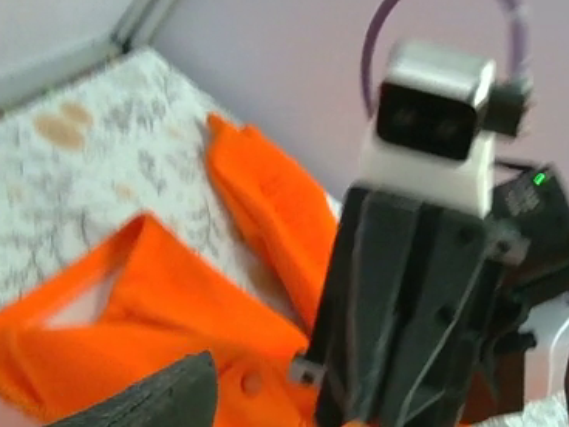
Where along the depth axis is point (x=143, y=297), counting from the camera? 45.4 centimeters
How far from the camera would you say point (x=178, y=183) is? 62.0 centimeters
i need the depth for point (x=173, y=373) 12.8 centimeters
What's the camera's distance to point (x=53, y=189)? 51.0 centimeters
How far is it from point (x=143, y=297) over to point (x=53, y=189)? 11.5 centimeters
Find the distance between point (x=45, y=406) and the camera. 32.6 centimeters
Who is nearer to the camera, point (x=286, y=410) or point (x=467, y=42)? point (x=286, y=410)
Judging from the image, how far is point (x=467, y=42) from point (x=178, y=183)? 35.4 centimeters
